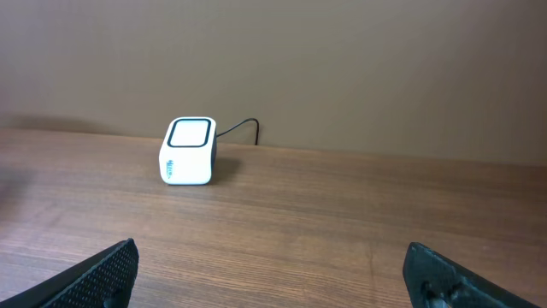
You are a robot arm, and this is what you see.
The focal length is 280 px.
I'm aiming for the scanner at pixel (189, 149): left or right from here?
The answer is left.

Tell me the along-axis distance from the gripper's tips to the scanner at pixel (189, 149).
36.6 cm forward.

